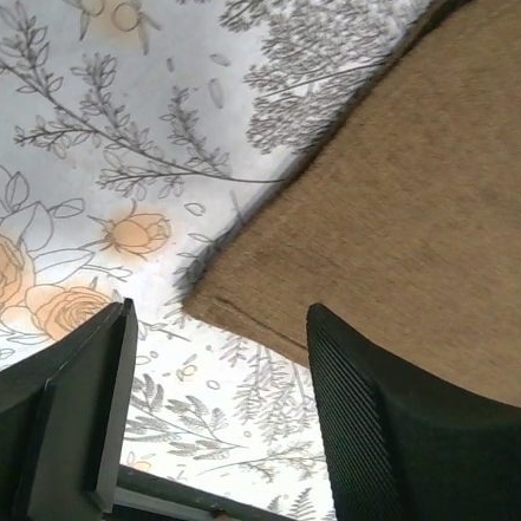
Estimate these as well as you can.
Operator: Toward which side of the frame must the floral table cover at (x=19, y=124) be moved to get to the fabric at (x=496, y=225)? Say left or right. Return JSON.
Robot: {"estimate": "right"}
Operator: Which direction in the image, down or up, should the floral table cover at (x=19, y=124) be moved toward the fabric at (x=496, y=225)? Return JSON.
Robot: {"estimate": "down"}
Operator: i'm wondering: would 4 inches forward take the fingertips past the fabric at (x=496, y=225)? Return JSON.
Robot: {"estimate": true}
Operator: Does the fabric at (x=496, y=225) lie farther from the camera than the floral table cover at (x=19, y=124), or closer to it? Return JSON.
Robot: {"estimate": "farther"}
